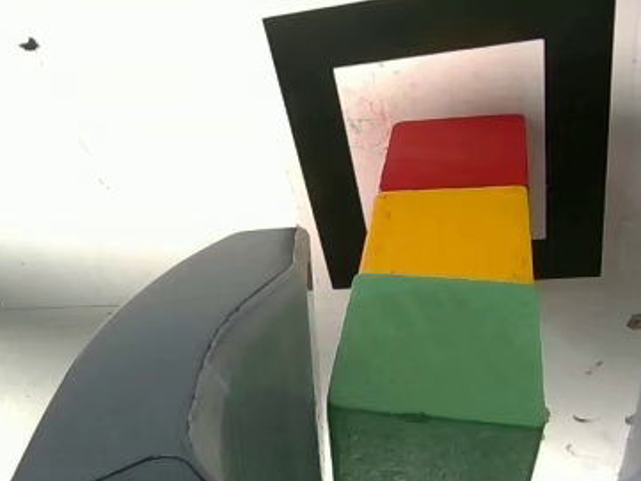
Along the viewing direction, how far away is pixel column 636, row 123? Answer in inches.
8.3 inches

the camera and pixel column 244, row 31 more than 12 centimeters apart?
yes

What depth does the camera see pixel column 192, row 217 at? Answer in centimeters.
26.3 centimeters

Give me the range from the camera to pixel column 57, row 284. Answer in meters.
0.299 meters

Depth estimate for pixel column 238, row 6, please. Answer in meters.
0.211 meters

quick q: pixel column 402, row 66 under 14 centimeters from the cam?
no

